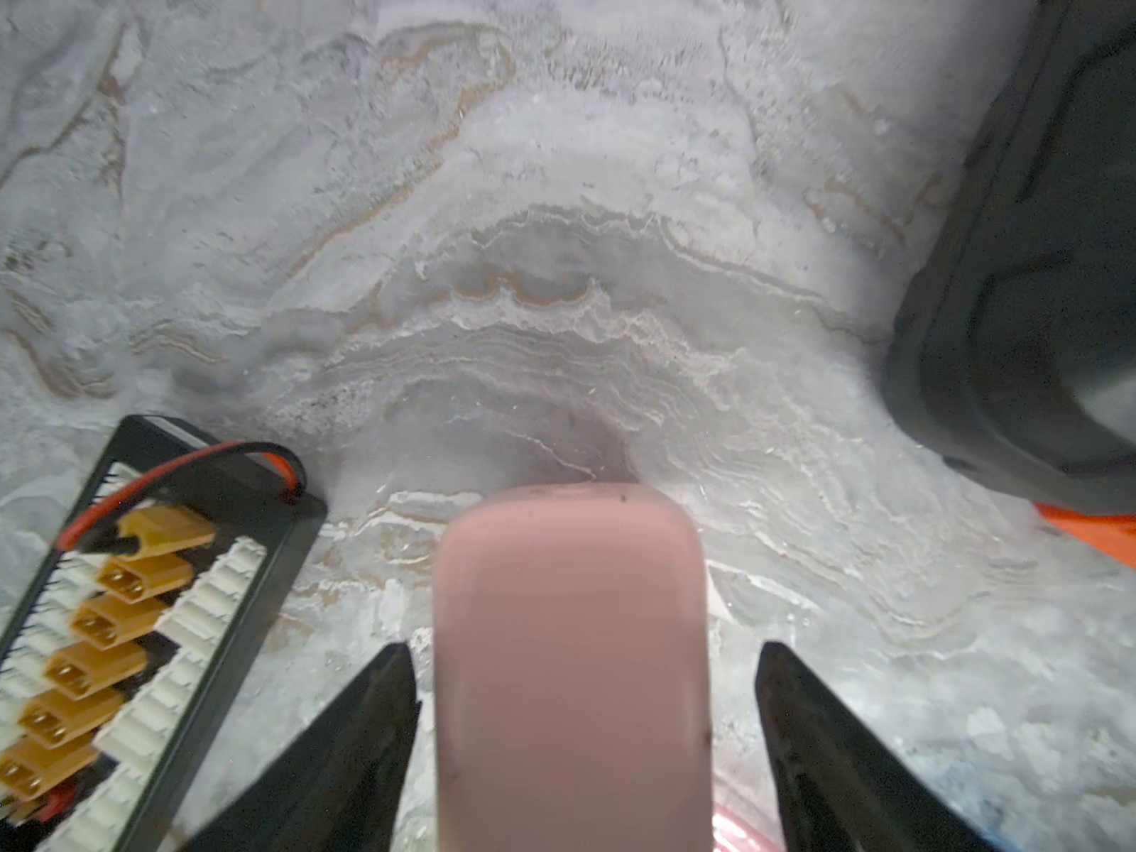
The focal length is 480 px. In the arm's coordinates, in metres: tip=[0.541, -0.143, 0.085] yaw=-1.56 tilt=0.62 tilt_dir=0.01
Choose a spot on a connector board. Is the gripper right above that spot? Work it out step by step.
Connector board: pixel (100, 648)
Where the gripper would land: (587, 672)
Error right in the picture ≈ -0.146 m
Error up in the picture ≈ -0.010 m, ignoring height (the point only appears above the landing spot because of the viewpoint)
Picture right, in the arm's axes = (cos(yaw), sin(yaw)) = (cos(-1.56), sin(-1.56)) = (0.011, -1.000)
Picture up, in the arm's axes = (-sin(yaw), cos(yaw)) = (1.000, 0.011)
Move = error right × picture right + error up × picture up = -0.146 × (0.011, -1.000) + (-0.010) × (1.000, 0.011) = (-0.012, 0.146) m
Target = tip + move = (0.541, -0.143) + (-0.012, 0.146) = (0.529, 0.003) m
Distance to move = √((-0.012)² + 0.146²) = 0.146 m
Lined up (within 0.02 m)? 0.146 ≥ 0.02, so no
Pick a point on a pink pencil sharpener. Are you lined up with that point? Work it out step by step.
Pink pencil sharpener: pixel (572, 664)
Where the gripper would land: (587, 672)
Error right in the picture ≈ -0.003 m
Error up in the picture ≈ 0.005 m
Picture right, in the arm's axes = (cos(yaw), sin(yaw)) = (cos(-1.56), sin(-1.56)) = (0.011, -1.000)
Picture up, in the arm's axes = (-sin(yaw), cos(yaw)) = (1.000, 0.011)
Move = error right × picture right + error up × picture up = -0.003 × (0.011, -1.000) + 0.005 × (1.000, 0.011) = (0.005, 0.003) m
Target = tip + move = (0.541, -0.143) + (0.005, 0.003) = (0.546, -0.140) m
Distance to move = √(0.005² + 0.003²) = 0.006 m
Lined up (within 0.02 m)? 0.006 < 0.02, so yes
